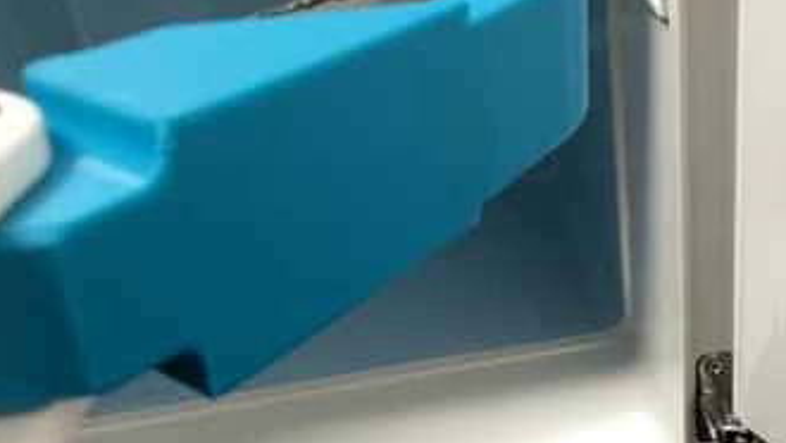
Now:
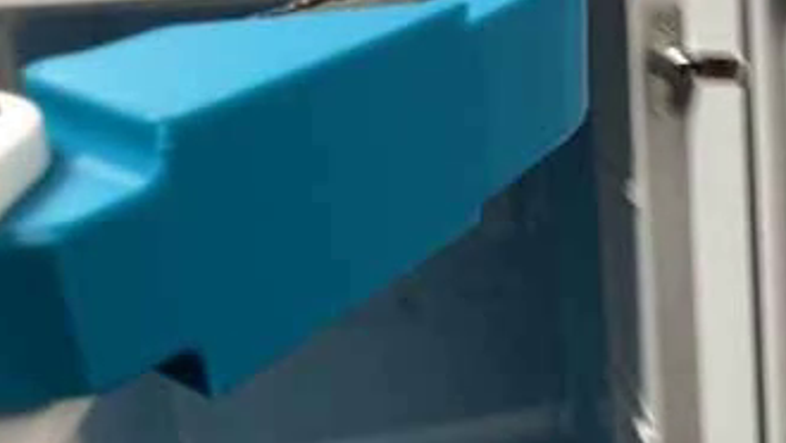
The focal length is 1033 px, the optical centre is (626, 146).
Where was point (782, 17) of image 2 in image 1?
out of view
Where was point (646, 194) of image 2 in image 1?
out of view
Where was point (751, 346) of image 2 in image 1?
out of view
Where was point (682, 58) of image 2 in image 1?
out of view
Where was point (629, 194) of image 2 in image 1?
out of view
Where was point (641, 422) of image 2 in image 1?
out of view
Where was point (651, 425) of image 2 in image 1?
out of view
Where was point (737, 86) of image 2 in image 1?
out of view
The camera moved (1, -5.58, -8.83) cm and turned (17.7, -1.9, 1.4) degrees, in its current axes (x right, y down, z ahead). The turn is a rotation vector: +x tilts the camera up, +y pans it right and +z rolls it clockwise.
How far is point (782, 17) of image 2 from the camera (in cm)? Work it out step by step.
In image 1: out of view, so can't triangulate
Estimated depth: about 28.8 cm
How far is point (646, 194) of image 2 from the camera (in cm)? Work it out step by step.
In image 1: out of view, so can't triangulate
Estimated depth: about 33.5 cm
